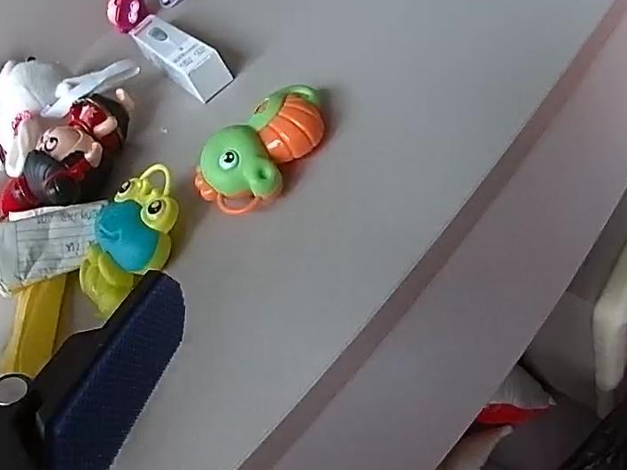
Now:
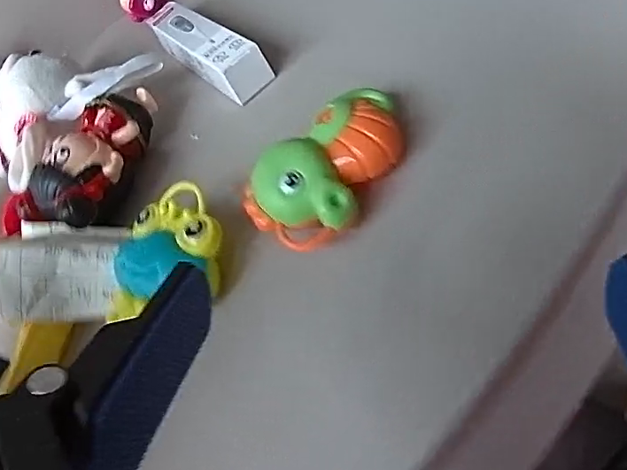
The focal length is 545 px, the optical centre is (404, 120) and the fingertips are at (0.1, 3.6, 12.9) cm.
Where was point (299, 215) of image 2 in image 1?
[235, 186]
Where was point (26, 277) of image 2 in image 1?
[21, 244]
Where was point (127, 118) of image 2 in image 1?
[107, 114]
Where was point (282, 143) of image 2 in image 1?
[226, 129]
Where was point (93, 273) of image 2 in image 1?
[80, 230]
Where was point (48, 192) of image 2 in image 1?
[39, 175]
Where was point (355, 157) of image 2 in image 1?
[283, 140]
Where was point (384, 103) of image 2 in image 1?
[312, 97]
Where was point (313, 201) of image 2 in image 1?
[246, 175]
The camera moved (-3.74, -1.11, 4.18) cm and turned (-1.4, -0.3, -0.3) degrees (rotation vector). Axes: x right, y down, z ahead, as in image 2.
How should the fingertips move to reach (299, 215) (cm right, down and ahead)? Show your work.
In image 1: (235, 186)
Lens distortion: too large to triangulate
Depth: about 19.8 cm
Right of the camera = (x - centre x) * depth / focal length = (299 - 404) * 19.8 / 545 = -3.8 cm
Down from the camera = (y - centre y) * depth / focal length = (215 - 120) * 19.8 / 545 = 3.5 cm
From the fingertips = (right, down, depth) - fingertips = (-3.8, 3.5, 19.8) - (0.1, 3.6, 12.9) = (-3.9, -0.1, 6.9) cm
Between the fingers? no
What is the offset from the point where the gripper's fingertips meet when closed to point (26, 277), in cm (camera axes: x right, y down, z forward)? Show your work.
In image 1: (21, 244)
Lens distortion: too large to triangulate
Depth: about 20.4 cm
Right of the camera: about -17.9 cm
Down from the camera: about 7.4 cm
From the fingertips = (right, down, depth) - fingertips = (-17.9, 7.4, 20.4) - (0.1, 3.6, 12.9) = (-18.0, 3.8, 7.5) cm
Between the fingers? no
